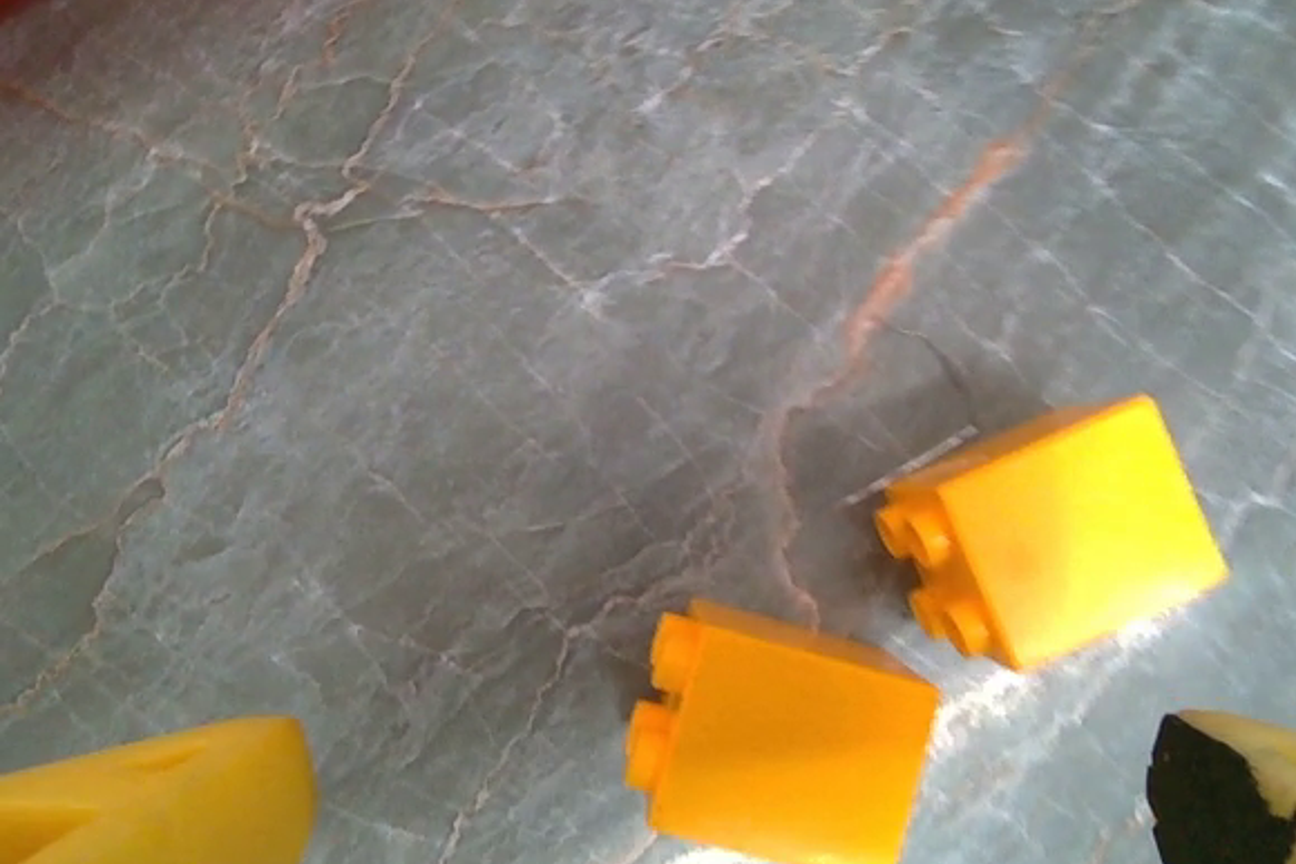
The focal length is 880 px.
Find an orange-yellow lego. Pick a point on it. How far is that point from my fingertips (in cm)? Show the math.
Where the fingertips would meet: at (715, 760), depth ≈ 9.4 cm
Orange-yellow lego: at (1060, 532), depth ≈ 13.7 cm
Forward = object depth - fingertip depth = 13.7 - 9.4 = 4.3 cm
Right of the fingertips ≈ 5.5 cm
Down from the fingertips ≈ -1.9 cm
Total distance = √(forward² + right² + down²) = √(4.3² + 5.5² + (-1.9)²) = 7.2 cm
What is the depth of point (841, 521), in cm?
16.6
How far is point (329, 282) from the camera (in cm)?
16.1
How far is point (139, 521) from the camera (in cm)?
15.6
